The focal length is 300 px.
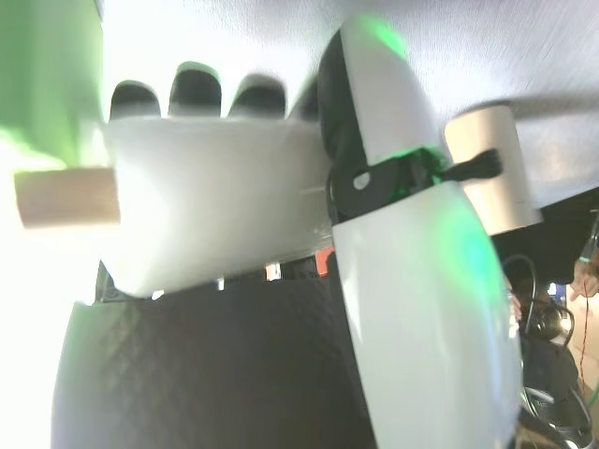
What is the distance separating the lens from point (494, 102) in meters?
0.16

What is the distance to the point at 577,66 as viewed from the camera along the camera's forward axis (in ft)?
0.41

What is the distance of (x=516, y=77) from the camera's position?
13.4cm

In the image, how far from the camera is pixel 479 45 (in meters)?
0.11
